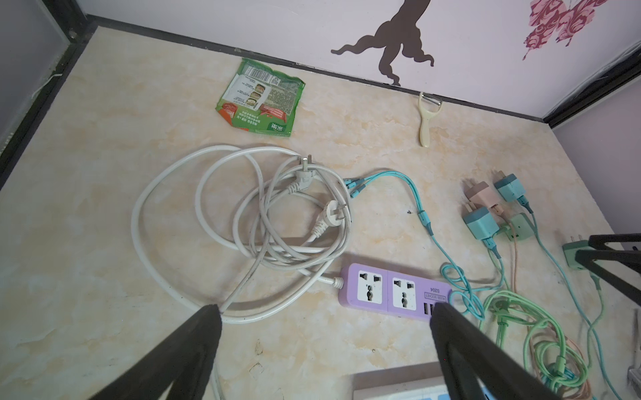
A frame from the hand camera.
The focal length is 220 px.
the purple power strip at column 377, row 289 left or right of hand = Right
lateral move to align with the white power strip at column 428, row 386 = 12 centimeters right
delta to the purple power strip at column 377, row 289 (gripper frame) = 7 centimeters right, 15 centimeters down, 14 centimeters forward
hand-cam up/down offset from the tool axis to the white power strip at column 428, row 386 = 22 centimeters down
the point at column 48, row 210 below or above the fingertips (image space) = Above
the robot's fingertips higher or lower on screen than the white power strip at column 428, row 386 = Higher
